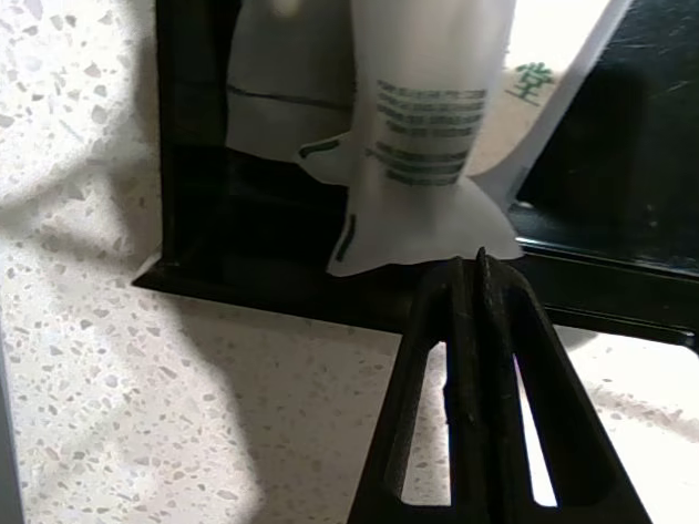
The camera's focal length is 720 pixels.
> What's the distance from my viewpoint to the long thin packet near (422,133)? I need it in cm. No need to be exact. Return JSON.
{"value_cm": 13}
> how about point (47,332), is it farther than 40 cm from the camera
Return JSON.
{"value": false}
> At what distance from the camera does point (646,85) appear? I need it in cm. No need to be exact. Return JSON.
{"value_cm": 16}
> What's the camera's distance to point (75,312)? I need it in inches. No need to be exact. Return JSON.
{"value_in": 9}
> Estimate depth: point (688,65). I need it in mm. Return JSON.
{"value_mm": 160}
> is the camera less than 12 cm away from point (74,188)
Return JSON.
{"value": false}
